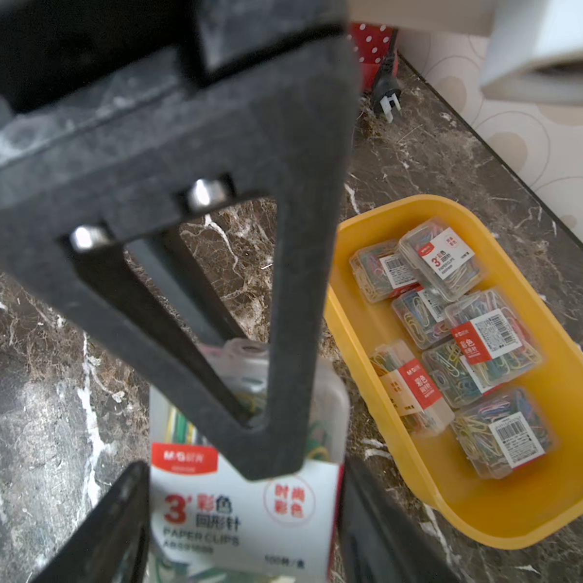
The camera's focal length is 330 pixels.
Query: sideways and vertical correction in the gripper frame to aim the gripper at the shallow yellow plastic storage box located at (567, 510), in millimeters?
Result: right: 210 mm and down: 128 mm
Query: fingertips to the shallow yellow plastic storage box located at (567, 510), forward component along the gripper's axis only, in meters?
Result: approximately 0.069 m
